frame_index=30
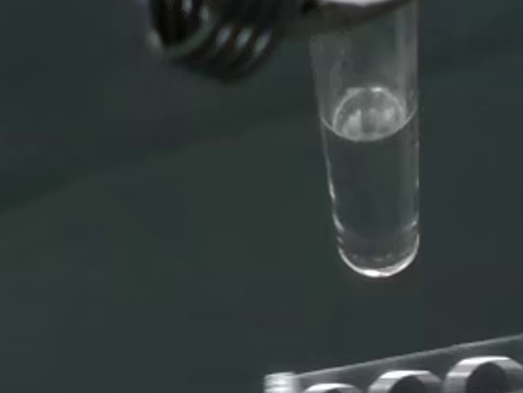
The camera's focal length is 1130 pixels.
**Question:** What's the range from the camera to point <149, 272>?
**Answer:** It's about 19.8 in away.

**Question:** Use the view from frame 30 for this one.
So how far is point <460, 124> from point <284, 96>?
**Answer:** Approximately 3.5 in.

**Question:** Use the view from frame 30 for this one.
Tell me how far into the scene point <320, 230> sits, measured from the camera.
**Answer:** Around 19.1 in.

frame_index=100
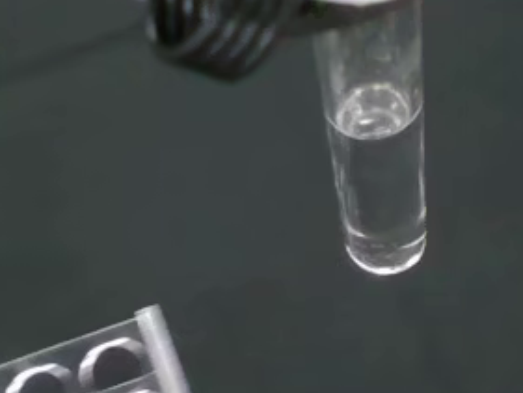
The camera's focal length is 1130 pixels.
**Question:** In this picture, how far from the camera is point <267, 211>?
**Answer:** 18.1 in, roughly.

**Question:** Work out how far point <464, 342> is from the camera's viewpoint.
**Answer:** Around 16.4 in.

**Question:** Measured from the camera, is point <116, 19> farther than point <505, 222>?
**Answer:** yes

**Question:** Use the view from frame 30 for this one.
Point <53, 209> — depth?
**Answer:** About 21.5 in from the camera.

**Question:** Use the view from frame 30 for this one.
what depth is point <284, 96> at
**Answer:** Around 21.4 in.

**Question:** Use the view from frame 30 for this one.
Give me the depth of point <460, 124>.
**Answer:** It's roughly 19.6 in from the lens.

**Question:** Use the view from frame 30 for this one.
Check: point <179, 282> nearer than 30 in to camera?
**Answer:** yes

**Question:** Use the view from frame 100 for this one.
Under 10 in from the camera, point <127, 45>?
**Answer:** no

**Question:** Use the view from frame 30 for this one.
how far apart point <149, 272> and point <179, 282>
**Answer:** Estimated: 0.7 in.

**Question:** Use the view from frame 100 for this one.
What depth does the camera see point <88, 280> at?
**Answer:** That's 17.6 in.

